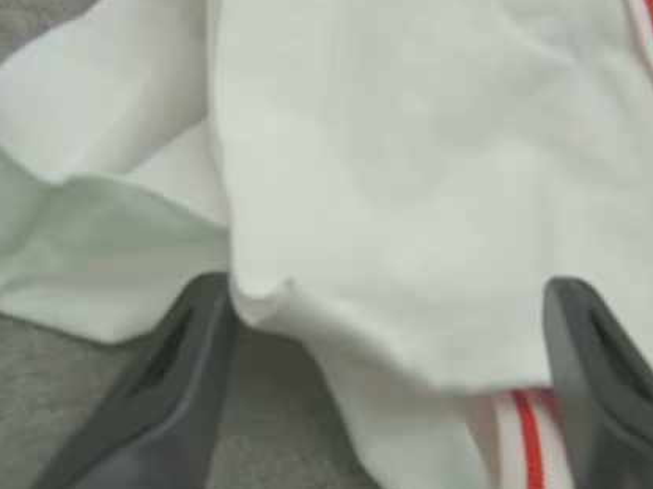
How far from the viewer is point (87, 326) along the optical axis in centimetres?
10.6

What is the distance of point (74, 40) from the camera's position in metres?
0.12

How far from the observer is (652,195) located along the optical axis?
14.7cm

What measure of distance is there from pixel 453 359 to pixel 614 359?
22 millimetres

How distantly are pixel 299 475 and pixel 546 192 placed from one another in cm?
6.6

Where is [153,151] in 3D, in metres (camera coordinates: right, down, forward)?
(-0.025, -0.013, 0.112)

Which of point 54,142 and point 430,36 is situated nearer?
point 54,142

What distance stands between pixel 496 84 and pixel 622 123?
31 millimetres

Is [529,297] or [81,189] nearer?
[81,189]

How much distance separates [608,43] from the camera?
150mm

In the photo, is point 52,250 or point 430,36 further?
point 430,36

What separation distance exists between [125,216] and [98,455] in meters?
0.03

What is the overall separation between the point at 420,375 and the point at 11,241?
0.06 meters

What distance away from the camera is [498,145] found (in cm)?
13.4

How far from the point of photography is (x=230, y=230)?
0.10 metres

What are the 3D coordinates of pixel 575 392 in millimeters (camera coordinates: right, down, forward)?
(30, 18, 91)

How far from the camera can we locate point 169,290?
10.6 centimetres

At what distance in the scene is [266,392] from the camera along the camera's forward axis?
0.385 feet

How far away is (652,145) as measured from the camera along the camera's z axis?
0.490ft

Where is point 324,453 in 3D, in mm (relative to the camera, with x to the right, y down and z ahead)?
(0, 32, 116)
